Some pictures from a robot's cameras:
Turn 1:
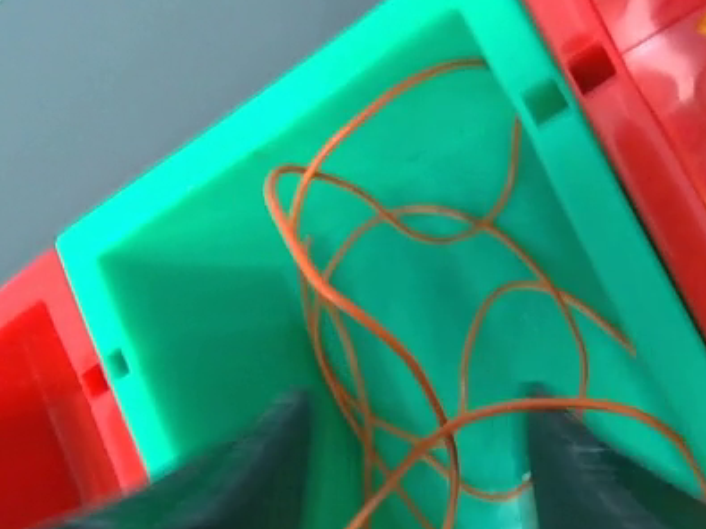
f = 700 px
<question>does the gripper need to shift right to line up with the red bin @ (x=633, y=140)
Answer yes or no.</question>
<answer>Yes.</answer>
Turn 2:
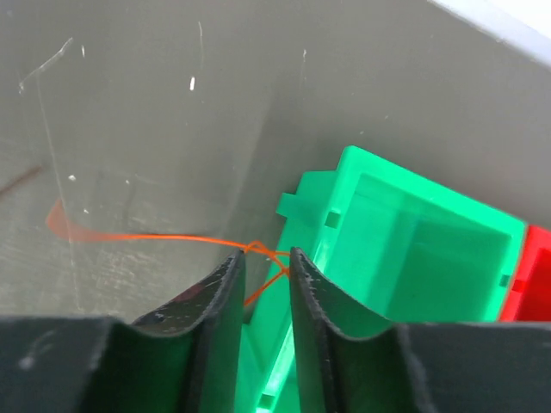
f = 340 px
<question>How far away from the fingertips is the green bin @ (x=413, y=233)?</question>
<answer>Around 5.9 in to the green bin @ (x=413, y=233).</answer>
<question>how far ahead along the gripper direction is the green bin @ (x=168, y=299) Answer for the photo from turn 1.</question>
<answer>Looks like 1.4 in.</answer>
